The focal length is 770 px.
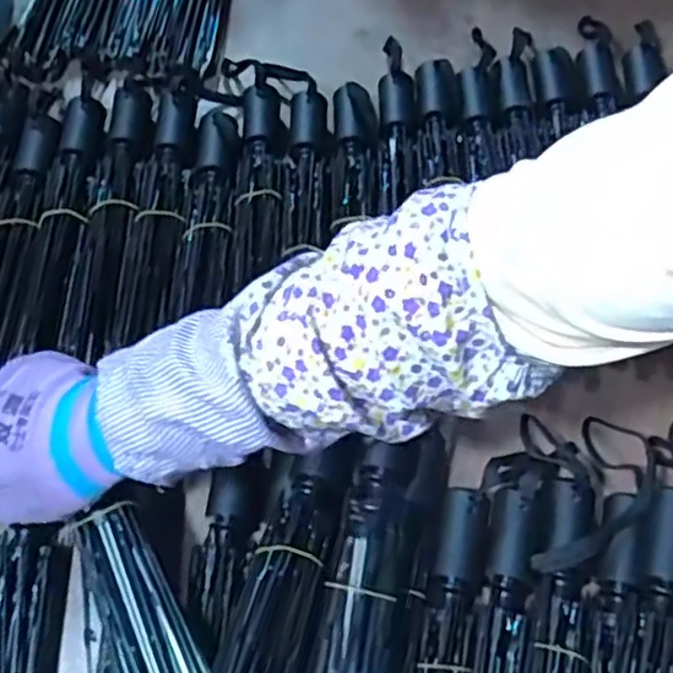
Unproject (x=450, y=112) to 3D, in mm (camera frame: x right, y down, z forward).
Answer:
(99, -195, 659)

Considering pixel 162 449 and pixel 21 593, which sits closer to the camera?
pixel 162 449

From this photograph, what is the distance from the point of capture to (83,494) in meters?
0.447

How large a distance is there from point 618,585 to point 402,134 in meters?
0.392

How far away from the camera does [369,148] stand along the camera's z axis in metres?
0.648

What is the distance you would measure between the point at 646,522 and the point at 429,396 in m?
0.216

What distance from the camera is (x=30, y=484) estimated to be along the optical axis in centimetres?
44.1

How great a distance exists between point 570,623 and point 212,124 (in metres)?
0.472

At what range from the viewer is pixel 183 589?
0.503m

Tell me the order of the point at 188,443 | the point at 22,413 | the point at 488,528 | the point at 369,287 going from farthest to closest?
1. the point at 488,528
2. the point at 22,413
3. the point at 188,443
4. the point at 369,287

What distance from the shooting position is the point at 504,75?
67.7 centimetres

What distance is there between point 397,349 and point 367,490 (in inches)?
6.70

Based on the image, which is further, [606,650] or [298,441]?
[606,650]

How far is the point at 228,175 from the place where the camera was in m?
0.635

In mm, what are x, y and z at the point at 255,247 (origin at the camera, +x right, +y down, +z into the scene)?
(-63, -71, 603)

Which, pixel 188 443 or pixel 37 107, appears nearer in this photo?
pixel 188 443

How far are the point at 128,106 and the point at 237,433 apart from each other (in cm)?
38.1

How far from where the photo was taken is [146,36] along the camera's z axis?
27.93 inches

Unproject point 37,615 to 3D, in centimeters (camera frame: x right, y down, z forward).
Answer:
(-18.6, 17.4, 48.6)

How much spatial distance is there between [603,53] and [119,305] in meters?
0.483

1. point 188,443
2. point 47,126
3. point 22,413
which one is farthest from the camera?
point 47,126

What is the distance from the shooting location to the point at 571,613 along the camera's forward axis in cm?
47.5

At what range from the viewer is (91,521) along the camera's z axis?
18.54 inches
